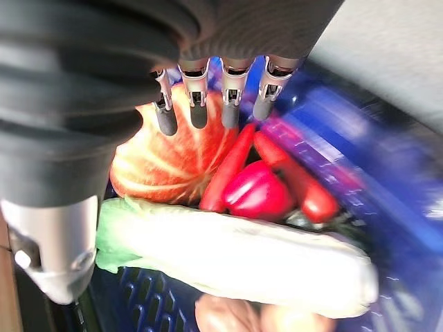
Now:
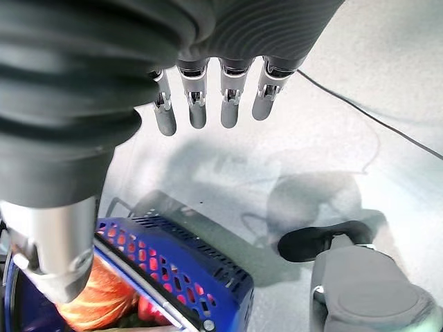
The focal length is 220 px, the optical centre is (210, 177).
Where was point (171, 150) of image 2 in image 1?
hidden
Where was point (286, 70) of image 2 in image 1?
on the gripper
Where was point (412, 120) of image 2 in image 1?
out of view
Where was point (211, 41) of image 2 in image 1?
on the gripper
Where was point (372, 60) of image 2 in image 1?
out of view
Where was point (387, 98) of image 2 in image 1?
out of view
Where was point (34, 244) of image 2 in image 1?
on the gripper
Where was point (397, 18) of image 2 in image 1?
out of view
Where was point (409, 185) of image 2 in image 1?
out of view
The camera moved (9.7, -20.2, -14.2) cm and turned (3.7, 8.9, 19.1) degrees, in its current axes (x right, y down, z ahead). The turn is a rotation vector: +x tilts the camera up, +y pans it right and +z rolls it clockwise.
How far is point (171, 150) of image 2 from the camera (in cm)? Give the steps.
In image 1: hidden, so can't triangulate
Estimated depth ≈ 72.8 cm
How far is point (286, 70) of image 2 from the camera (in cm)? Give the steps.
In image 1: it moves with the camera, so can't triangulate
Estimated depth ≈ 11.9 cm
